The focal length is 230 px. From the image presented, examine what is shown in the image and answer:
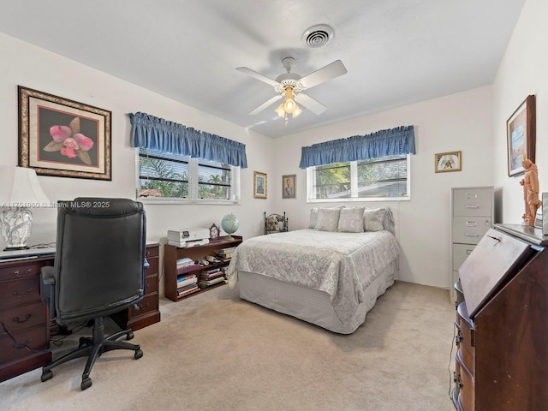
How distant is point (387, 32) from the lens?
1966 mm

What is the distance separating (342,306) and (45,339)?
2315 millimetres

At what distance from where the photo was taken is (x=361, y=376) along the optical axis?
62.3 inches

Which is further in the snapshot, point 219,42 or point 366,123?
point 366,123

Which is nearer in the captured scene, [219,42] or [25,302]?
[25,302]

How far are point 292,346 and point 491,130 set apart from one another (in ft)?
11.5

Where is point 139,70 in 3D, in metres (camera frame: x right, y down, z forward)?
(-1.45, -1.46, 2.54)

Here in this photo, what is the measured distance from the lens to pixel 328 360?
1.74 meters

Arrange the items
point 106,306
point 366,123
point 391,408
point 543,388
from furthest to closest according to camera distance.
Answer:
1. point 366,123
2. point 106,306
3. point 391,408
4. point 543,388

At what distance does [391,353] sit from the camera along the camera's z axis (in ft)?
5.97

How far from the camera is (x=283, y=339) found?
2029mm

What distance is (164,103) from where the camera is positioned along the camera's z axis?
3.15 meters

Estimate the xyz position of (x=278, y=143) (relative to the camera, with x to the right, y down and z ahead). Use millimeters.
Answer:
(100, -1316, 4965)

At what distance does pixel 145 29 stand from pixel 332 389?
3024 mm

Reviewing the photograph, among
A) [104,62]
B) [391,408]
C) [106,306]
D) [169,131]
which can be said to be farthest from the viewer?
[169,131]

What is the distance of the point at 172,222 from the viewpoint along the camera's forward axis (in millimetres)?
3229

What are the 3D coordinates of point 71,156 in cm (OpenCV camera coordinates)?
(-206, -50, 238)

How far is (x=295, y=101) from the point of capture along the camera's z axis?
104 inches

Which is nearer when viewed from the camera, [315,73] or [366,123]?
[315,73]

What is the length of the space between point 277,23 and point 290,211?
330cm

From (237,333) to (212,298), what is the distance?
3.18 ft

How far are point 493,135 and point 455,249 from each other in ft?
4.95

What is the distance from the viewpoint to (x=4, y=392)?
1476mm
